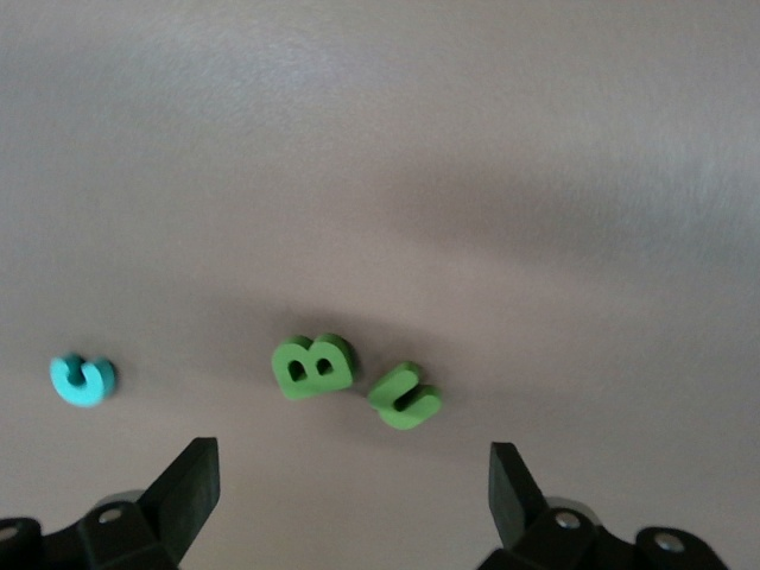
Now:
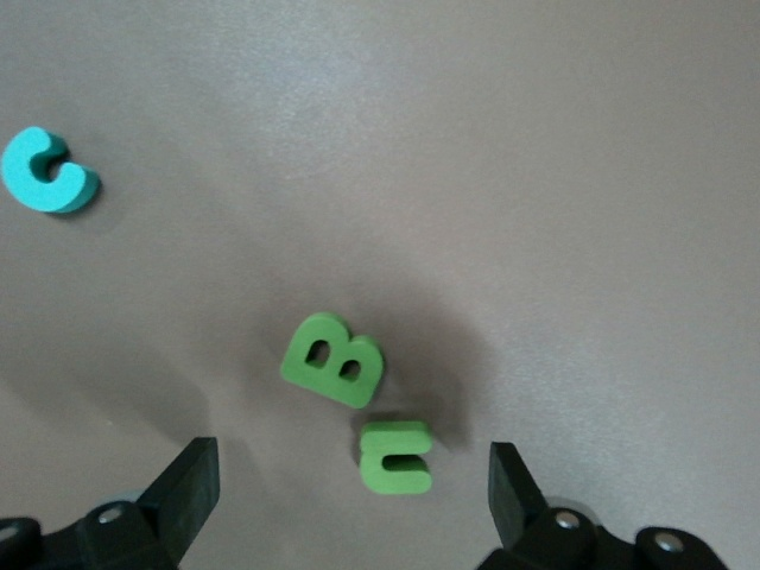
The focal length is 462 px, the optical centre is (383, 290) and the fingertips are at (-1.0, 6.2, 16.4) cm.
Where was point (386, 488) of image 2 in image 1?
[409, 422]
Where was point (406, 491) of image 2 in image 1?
[425, 416]
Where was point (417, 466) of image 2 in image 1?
[422, 394]
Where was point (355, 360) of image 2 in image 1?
[322, 358]
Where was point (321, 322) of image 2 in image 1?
[283, 350]
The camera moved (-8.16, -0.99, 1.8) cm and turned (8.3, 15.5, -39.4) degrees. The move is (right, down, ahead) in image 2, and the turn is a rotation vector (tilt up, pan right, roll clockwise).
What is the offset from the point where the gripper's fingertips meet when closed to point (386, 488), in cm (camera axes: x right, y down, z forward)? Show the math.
In image 1: (409, 422)
Lens distortion: small
Corrected for the turn = (409, 422) rotated by (-8.3, -15.5, 39.4) degrees = (166, 442)
Disparity in x = 166 - 386 = -220 px
Pixels from centre = 166 - 383 = -217 px
Depth = (focal length · move right - pixels from centre · move ahead) / disparity = (462 · (-8.16) - (-217) · 1.8) / (-220) = (-3769.92 - (-390.6)) / (-220) = -3379.32 / (-220) = 15.4 cm
Right of the camera = (x - centre x) · depth / focal length = (386 - 383) · 15.4 / 462 = 0.1 cm
Down from the camera = (y - centre y) · depth / focal length = (488 - 290) · 15.4 / 462 = 6.6 cm
From the fingertips = (right, down, depth) - fingertips = (0.1, 6.6, 15.4) - (-1.0, 6.2, 16.4) = (1.1, 0.4, -1.0) cm
Is that point where the fingertips would close? yes
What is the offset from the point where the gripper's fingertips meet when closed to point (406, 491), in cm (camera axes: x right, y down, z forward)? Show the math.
In image 1: (425, 416)
Lens distortion: small
Corrected for the turn = (425, 416) rotated by (-8.3, -15.5, 39.4) degrees = (185, 447)
Disparity in x = 185 - 406 = -221 px
Pixels from centre = 185 - 383 = -198 px
Depth = (focal length · move right - pixels from centre · move ahead) / disparity = (462 · (-8.16) - (-198) · 1.8) / (-221) = (-3769.92 - (-356.4)) / (-221) = -3413.52 / (-221) = 15.4 cm
Right of the camera = (x - centre x) · depth / focal length = (406 - 383) · 15.4 / 462 = 0.8 cm
Down from the camera = (y - centre y) · depth / focal length = (491 - 290) · 15.4 / 462 = 6.7 cm
From the fingertips = (right, down, depth) - fingertips = (0.8, 6.7, 15.4) - (-1.0, 6.2, 16.4) = (1.8, 0.5, -1.0) cm
Is that point where the fingertips would close? yes
